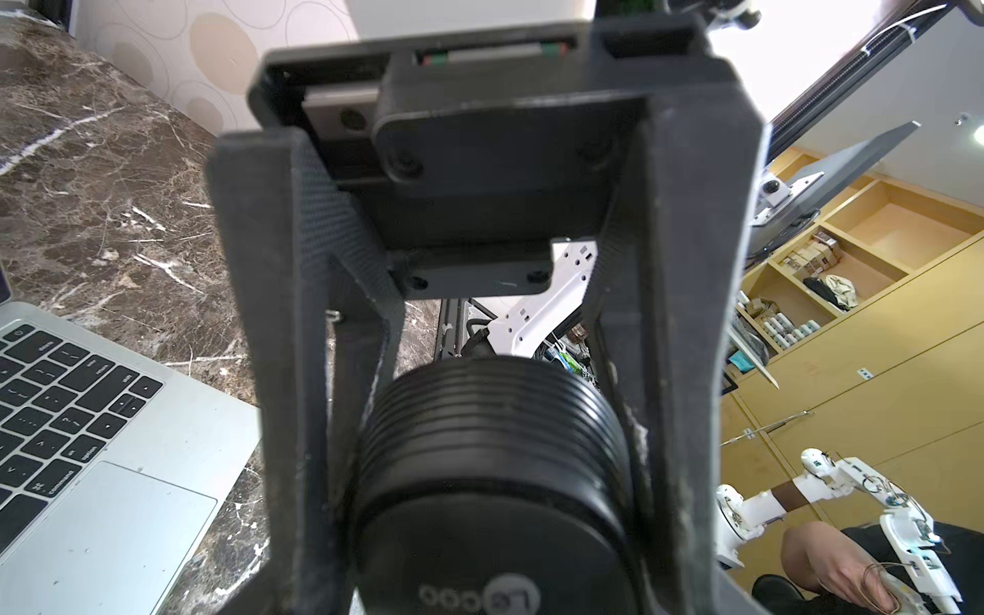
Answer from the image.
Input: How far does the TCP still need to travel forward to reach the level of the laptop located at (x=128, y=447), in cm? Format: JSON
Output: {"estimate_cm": 13}
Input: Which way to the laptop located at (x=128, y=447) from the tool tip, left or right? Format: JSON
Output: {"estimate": "left"}
